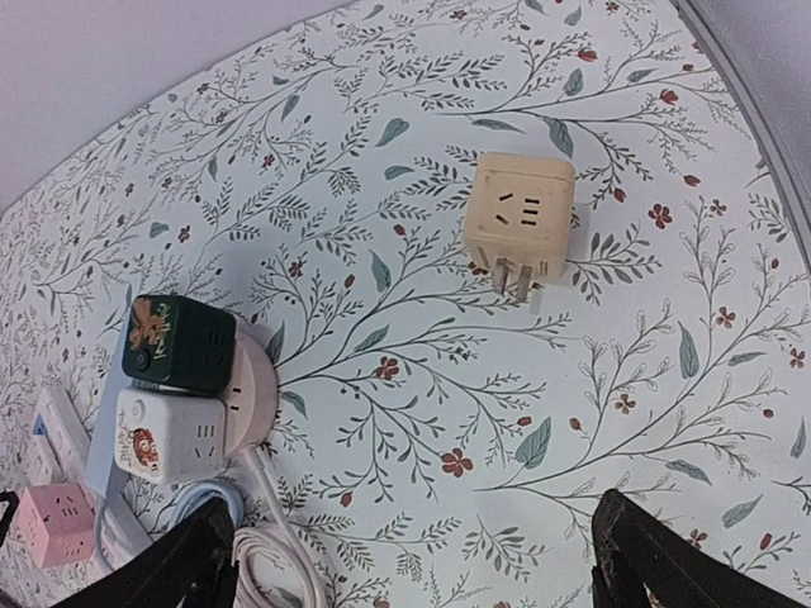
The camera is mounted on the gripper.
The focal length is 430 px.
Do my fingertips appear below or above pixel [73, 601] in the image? Above
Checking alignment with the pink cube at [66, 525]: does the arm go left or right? Left
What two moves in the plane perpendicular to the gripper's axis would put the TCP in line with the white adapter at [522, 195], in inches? 2.4 in to the right, 1.8 in up
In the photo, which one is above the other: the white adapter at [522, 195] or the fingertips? The white adapter at [522, 195]
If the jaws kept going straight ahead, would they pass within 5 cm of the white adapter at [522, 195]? No
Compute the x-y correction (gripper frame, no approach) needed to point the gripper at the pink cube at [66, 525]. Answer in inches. 11.8 in to the left, 7.9 in down
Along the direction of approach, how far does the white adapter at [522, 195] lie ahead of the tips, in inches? 6.3 in
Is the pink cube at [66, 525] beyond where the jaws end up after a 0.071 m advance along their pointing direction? Yes
